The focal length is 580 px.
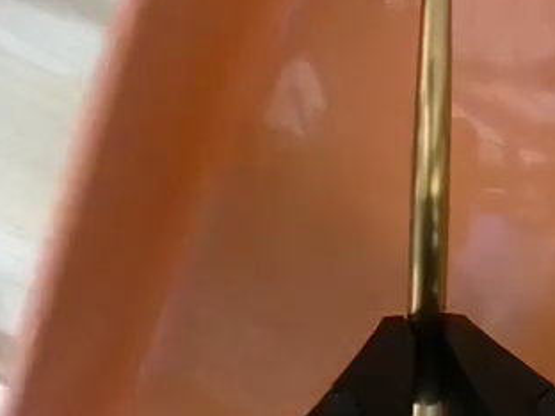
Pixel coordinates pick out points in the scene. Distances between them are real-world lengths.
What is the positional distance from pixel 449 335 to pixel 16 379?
13.1 centimetres

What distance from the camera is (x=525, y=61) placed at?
4.91 inches

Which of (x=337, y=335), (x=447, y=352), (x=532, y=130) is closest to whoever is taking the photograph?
(x=447, y=352)

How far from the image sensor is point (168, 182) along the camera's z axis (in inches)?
5.77

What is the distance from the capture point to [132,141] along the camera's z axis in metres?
0.145

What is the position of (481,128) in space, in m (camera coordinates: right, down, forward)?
(0.047, -0.019, 0.130)

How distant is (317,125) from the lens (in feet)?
0.448

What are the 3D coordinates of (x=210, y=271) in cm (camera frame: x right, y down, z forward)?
(-1.6, 1.6, 15.1)

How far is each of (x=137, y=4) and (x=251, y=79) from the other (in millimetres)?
29

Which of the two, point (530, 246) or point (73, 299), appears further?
point (73, 299)

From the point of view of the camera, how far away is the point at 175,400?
16.4 centimetres

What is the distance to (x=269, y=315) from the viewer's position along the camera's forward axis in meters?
0.152

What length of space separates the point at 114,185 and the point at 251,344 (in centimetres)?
5.3

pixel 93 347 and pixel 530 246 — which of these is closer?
pixel 530 246

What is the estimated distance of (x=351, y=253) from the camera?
0.143 m

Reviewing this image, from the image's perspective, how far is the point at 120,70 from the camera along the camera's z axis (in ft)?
0.463

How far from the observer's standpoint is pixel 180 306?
0.509ft

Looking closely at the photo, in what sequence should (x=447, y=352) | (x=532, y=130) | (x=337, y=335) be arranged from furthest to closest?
(x=337, y=335) > (x=532, y=130) > (x=447, y=352)

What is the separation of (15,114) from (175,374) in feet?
0.250

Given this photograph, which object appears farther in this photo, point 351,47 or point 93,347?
point 93,347

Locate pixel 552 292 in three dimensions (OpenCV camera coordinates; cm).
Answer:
(6.9, 2.1, 13.5)

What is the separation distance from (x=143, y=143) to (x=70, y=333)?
2.26 inches

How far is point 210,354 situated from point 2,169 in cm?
6.9
